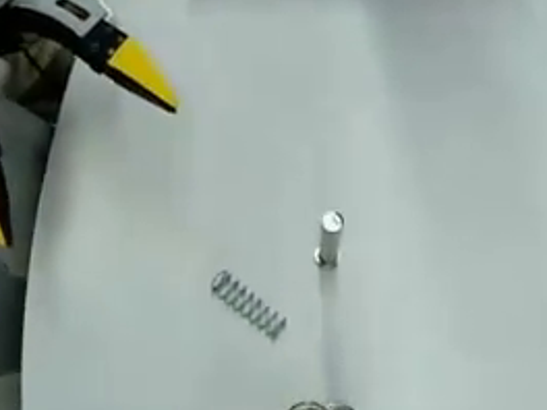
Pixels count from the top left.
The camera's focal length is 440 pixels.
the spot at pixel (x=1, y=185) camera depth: 21.7 cm
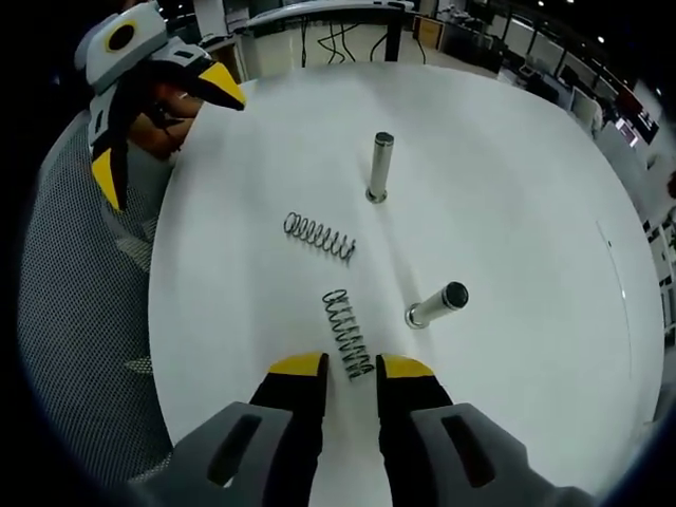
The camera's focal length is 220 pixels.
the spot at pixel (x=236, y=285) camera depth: 14.5 cm
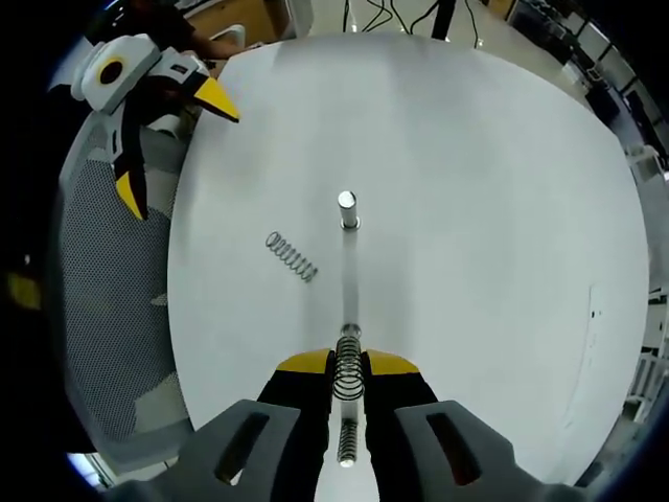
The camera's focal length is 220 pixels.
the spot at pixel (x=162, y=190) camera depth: 21.4 cm
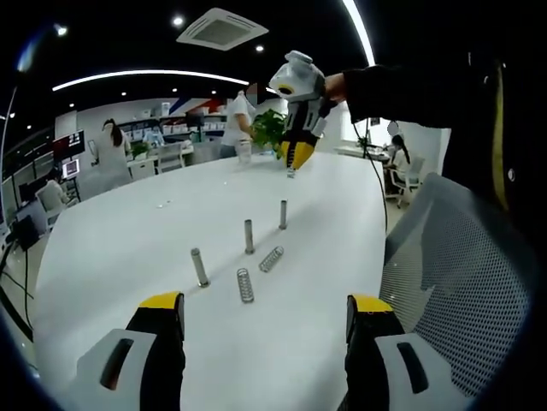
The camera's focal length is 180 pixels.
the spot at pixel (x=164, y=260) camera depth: 26.3 cm
